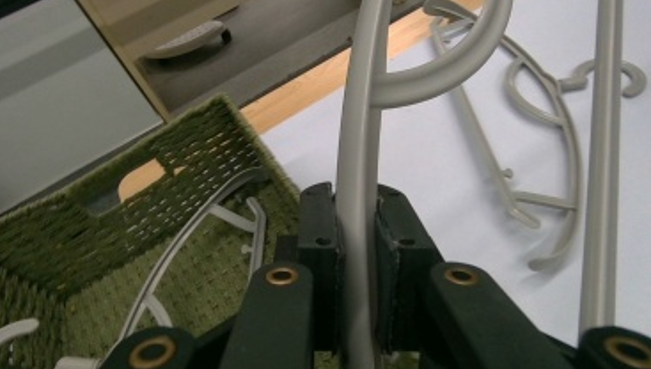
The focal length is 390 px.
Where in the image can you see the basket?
(43, 247)

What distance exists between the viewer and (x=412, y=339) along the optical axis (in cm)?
7.9

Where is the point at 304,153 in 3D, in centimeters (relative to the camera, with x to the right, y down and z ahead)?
(-2.5, -3.5, 44.4)

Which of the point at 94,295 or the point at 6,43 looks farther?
the point at 6,43

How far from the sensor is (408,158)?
0.409m

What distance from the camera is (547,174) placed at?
0.363m

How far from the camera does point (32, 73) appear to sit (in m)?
1.149

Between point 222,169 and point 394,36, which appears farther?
point 394,36

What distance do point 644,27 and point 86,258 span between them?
2.157 feet

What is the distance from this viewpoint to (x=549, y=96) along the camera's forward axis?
1.377 ft

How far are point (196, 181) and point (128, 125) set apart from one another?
1.202 meters

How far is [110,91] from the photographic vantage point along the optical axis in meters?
1.302

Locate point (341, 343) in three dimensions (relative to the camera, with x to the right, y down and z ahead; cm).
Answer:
(0.3, 3.5, 8.4)

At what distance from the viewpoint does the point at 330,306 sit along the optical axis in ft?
0.261

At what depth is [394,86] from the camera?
0.315 ft

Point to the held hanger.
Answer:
(357, 158)

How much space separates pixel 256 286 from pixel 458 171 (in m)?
0.350

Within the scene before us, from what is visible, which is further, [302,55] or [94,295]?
[302,55]

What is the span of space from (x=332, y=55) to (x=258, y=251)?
136.2 centimetres
